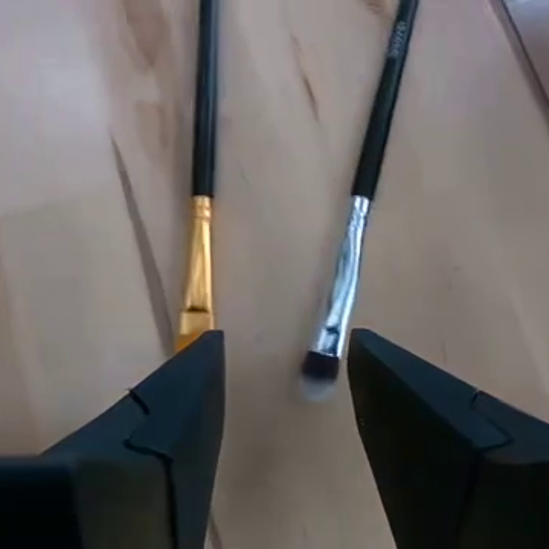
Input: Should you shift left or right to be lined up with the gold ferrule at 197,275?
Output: Left.
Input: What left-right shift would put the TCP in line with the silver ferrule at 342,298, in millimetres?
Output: Right by 12 millimetres.
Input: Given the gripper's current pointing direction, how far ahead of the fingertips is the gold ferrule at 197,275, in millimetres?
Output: 19 millimetres.
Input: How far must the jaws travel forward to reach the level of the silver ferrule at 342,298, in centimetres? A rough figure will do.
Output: 2 centimetres.
